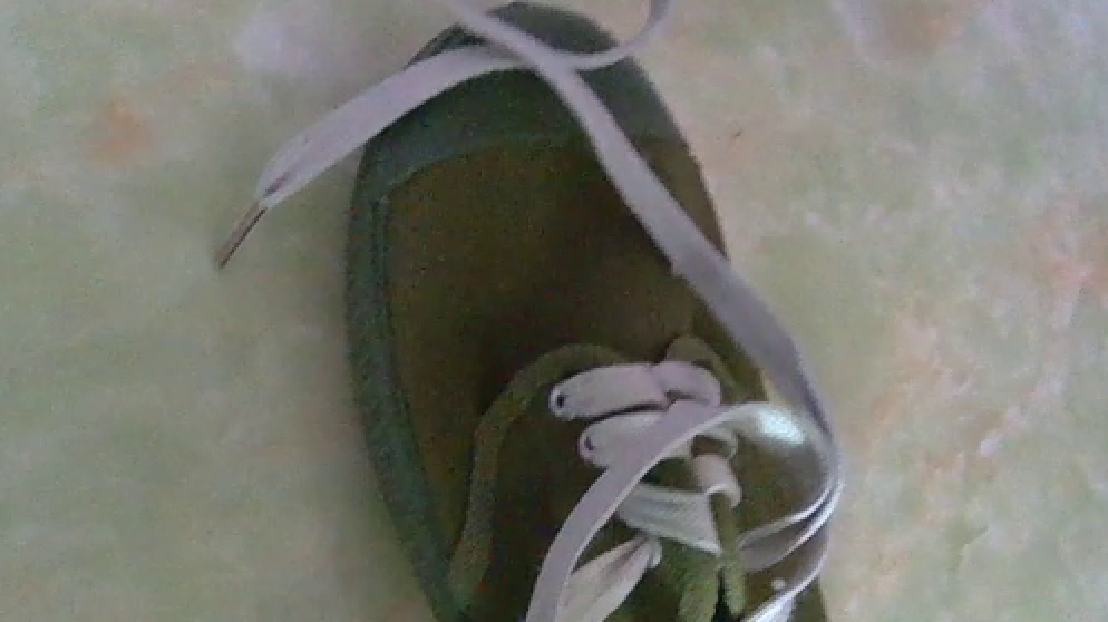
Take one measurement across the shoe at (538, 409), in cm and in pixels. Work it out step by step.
Real span ≈ 8.7 cm
Edges: (381, 483), (761, 305)
Span in pixels = sqrt((761 - 381)^2 + (483 - 305)^2) = 420 px
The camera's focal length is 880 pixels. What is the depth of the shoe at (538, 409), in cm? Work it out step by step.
Depth = focal length * real span / span in pixels = 880 * 8.7 / 420 = 18.2 cm
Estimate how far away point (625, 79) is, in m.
0.22
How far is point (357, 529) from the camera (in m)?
0.20
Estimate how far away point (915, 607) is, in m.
0.28
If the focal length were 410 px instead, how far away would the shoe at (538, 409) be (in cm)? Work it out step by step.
Depth = focal length * real span / span in pixels = 410 * 8.7 / 420 = 8.5 cm
